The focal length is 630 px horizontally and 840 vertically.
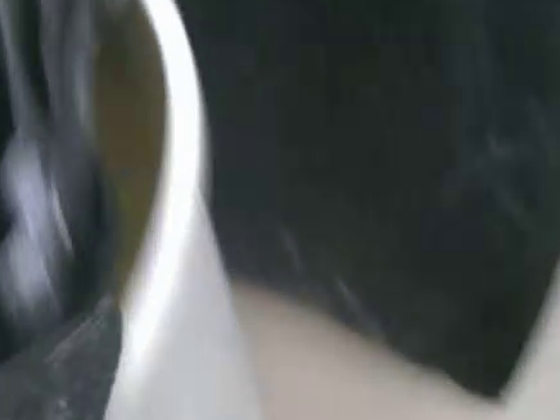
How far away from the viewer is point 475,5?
0.349 meters

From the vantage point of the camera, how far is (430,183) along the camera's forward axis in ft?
1.287

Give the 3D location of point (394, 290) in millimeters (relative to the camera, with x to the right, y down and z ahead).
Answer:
(79, 42, 424)

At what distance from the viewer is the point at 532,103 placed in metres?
0.357

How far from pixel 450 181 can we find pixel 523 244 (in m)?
0.055

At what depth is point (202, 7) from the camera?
0.395 meters

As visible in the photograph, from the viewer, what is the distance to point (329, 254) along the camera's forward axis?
0.434 m

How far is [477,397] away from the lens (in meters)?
0.424

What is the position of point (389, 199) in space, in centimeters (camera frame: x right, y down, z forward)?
(7.1, -0.4, 40.5)

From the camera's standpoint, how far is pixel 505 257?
1.275ft

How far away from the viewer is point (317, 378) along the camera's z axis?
1.539 feet

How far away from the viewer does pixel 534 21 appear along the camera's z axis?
0.341 meters

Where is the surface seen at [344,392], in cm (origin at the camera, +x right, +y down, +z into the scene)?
(4.9, 10.4, 46.4)
